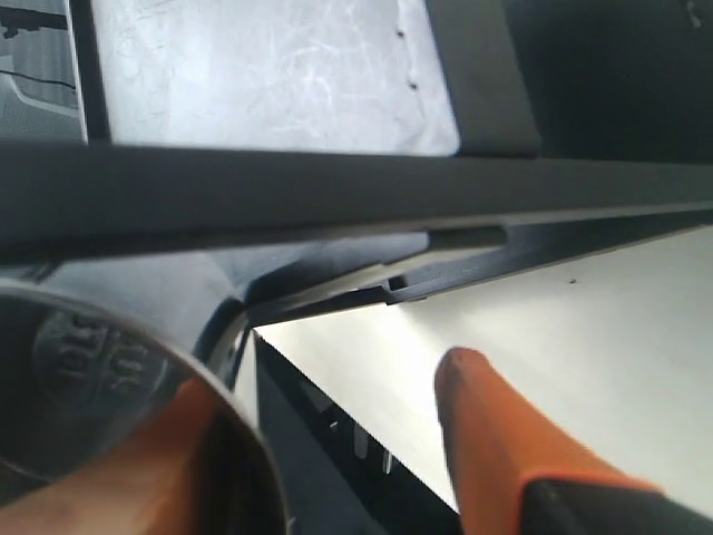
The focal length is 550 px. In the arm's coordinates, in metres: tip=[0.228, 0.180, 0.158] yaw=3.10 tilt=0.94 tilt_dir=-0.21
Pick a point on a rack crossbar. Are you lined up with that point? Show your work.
Rack crossbar: at (334, 190)
Where the gripper would land if lowered vertically: (712, 269)
Error right in the image ≈ 0.025 m (measured parallel to the ground, though from here the point appears left of the landing spot)
Error up in the image ≈ 0.048 m
Image right, in the arm's axes = (cos(yaw), sin(yaw)) = (cos(3.10), sin(3.10)) = (-0.999, 0.042)
Image up, in the arm's axes = (-sin(yaw), cos(yaw)) = (-0.042, -0.999)
Move = error right · image right + error up · image up = 0.025 · (-0.999, 0.042) + 0.048 · (-0.042, -0.999) = (-0.027, -0.047) m
New position = tip + move = (0.228, 0.180) + (-0.027, -0.047) = (0.201, 0.133) m
Distance to move = √((-0.027)² + (-0.047)²) = 0.054 m
Lined up (within 0.02 m)? 0.054 ≥ 0.02, so no
